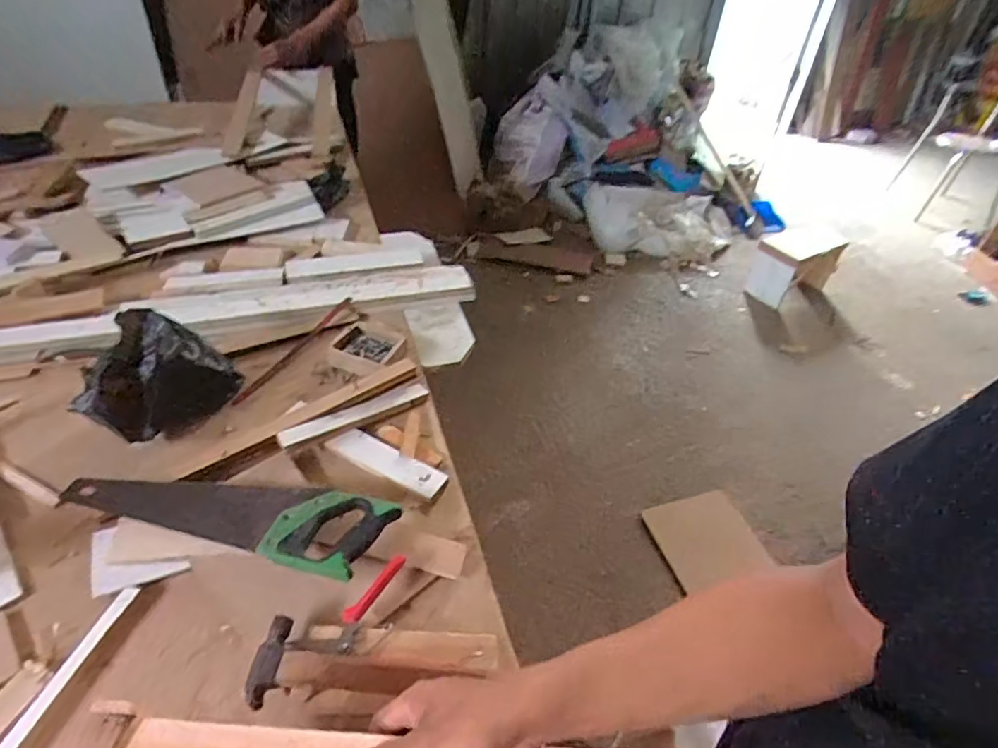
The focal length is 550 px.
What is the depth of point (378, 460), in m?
0.835
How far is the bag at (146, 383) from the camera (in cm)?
84.6
